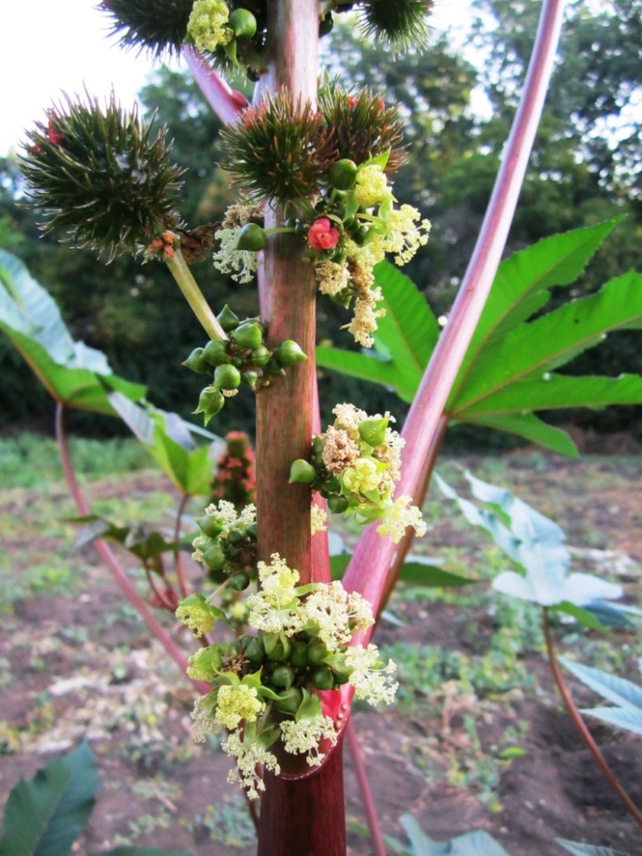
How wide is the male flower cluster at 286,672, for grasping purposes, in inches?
about 2.0 in

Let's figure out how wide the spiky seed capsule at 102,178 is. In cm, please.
about 3.7 cm

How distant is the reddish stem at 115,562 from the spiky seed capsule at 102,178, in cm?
about 24.2 cm

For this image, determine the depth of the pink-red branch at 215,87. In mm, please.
about 267 mm

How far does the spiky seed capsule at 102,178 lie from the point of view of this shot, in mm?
about 222 mm

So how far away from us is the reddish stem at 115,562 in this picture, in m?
about 0.432 m

